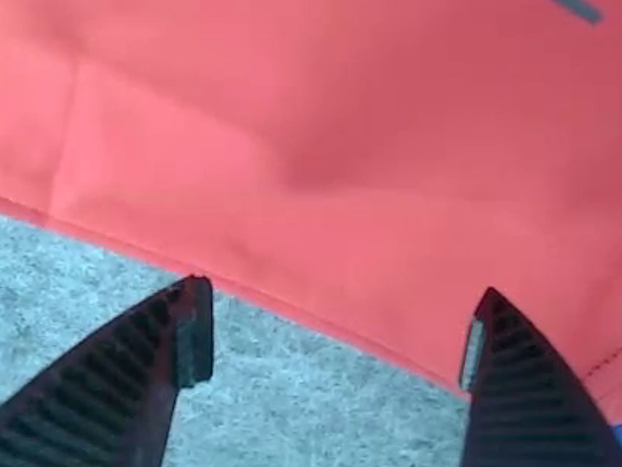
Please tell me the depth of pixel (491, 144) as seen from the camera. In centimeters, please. approx. 14.4 cm
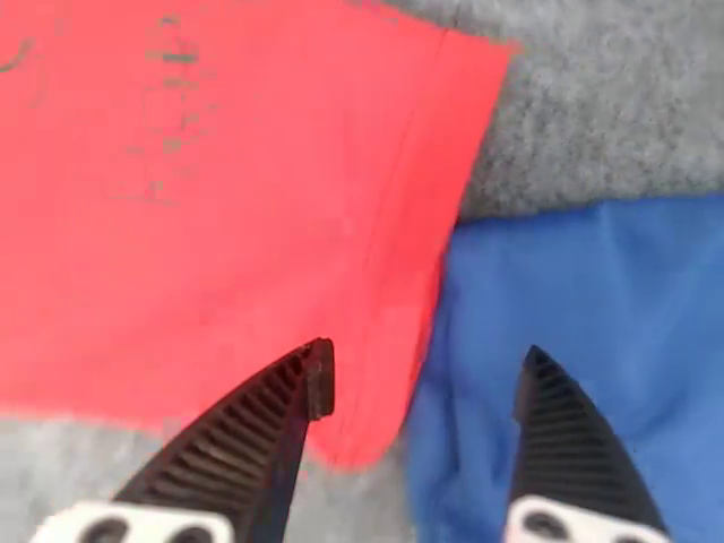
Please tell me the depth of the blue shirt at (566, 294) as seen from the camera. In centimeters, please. approx. 14.9 cm
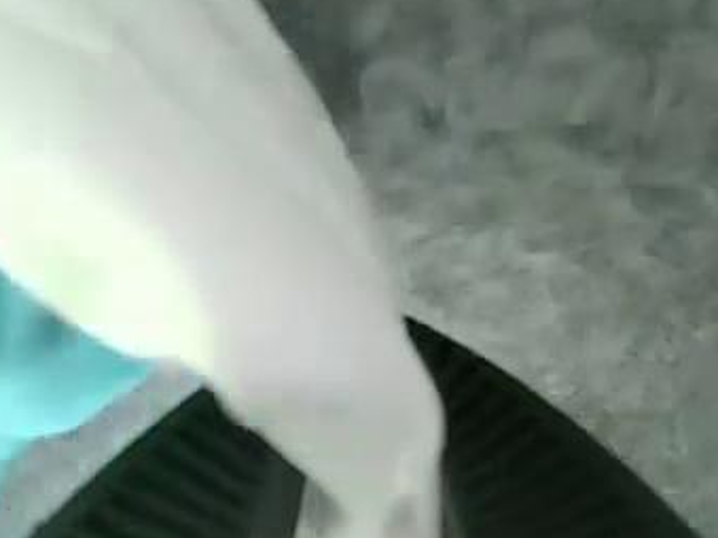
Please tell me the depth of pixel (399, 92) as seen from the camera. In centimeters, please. approx. 15.9 cm
